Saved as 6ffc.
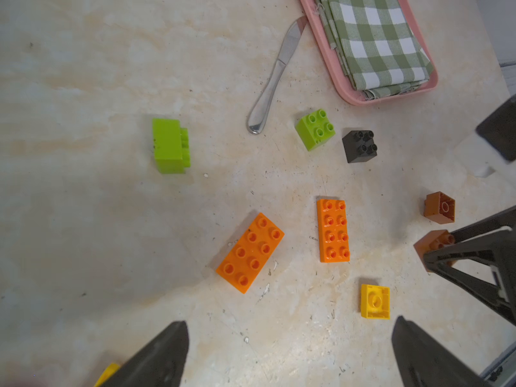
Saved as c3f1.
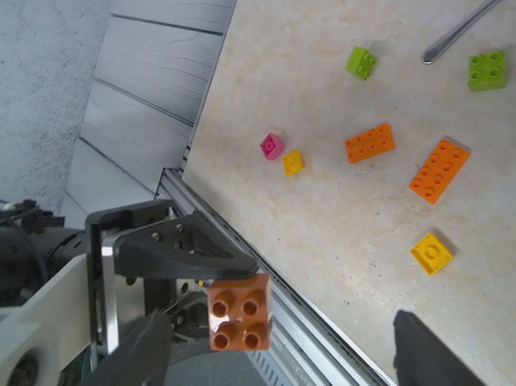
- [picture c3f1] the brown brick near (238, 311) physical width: 32 millimeters
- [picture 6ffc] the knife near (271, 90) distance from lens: 243 millimeters
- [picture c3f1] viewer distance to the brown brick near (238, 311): 147 millimeters
